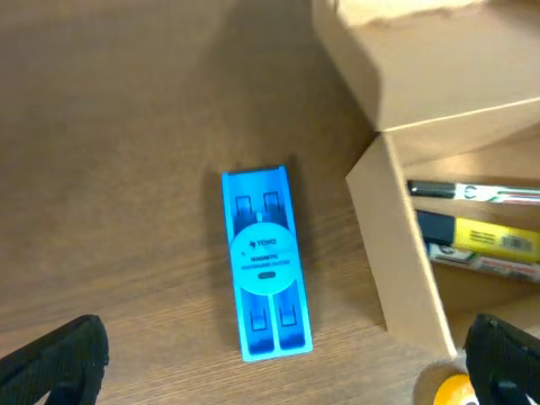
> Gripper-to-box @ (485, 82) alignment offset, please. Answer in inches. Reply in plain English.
Slide 5.0 inches to the right and 1.5 inches up.
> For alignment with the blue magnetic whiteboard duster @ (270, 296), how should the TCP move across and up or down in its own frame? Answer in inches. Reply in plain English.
To center the blue magnetic whiteboard duster @ (270, 296) on the tool axis, the gripper moves 0.6 inches to the left and 4.3 inches down.
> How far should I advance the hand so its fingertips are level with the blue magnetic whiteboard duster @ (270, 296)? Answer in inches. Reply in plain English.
About 5.6 inches, forward only.
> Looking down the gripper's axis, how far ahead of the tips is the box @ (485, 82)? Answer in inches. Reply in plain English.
About 7.0 inches, forward only.
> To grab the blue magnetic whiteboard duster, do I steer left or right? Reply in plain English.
left
